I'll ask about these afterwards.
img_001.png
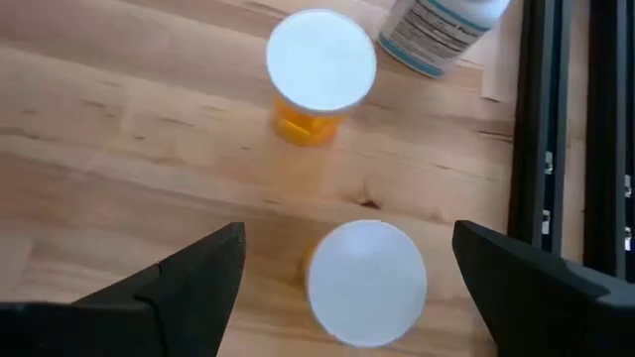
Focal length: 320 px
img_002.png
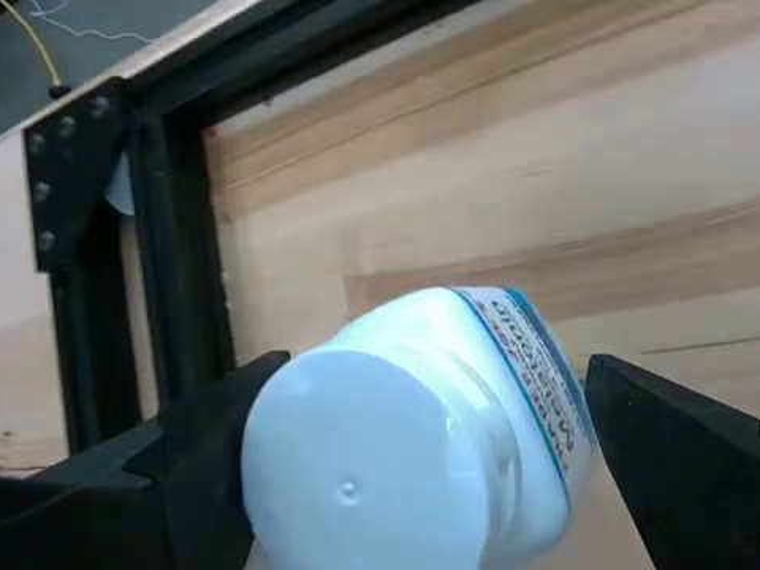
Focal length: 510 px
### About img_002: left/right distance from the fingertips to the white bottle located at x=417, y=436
0.8 centimeters left.

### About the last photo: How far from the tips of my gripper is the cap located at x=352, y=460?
4.7 centimeters.

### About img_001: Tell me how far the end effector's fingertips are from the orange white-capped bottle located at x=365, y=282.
2.2 centimeters.

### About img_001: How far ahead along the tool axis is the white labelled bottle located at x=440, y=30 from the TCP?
8.9 centimeters.

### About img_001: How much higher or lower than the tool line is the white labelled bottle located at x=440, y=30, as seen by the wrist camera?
6.9 centimeters up.

